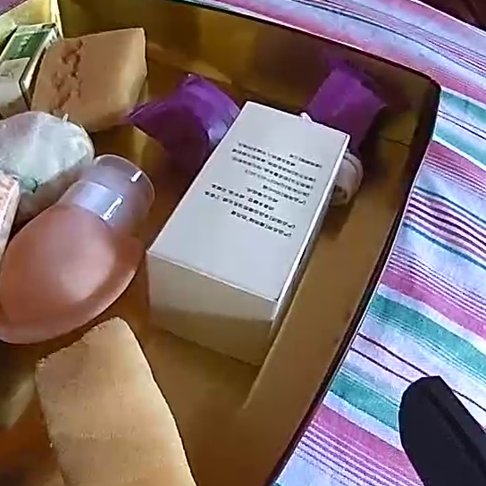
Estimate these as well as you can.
1. Is the white box at pixel [253, 213] too wide for the robot's fingers, which open to 0.12 meters?
No
2. Would a person carrying the white box at pixel [253, 213] over to the yellow sponge have to move it toward the right or the left side of the photo?
left
3. Which 3D move takes the yellow sponge at pixel [119, 440] to the tan bottle at pixel [74, 266], stated as camera left/right, up/down and forward/back distances? I need it in m. Use signs: + is left and up and forward.
(0.023, 0.044, 0.062)
4. On screen, is the white box at pixel [253, 213] positioned down or up compared with the yellow sponge?
up
